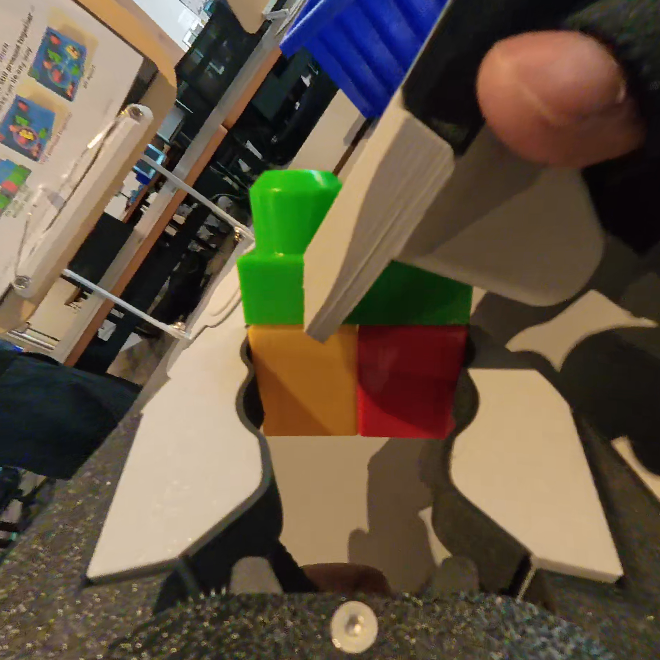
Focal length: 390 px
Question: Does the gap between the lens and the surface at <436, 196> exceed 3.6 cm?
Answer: yep

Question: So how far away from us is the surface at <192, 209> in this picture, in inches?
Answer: 61.9 in

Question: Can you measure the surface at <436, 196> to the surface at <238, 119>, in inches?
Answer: 73.5 in

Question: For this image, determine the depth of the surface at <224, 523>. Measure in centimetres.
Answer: 6.4 cm

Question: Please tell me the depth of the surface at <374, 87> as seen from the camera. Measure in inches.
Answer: 14.8 in

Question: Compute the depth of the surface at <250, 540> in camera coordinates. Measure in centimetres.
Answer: 6.9 cm

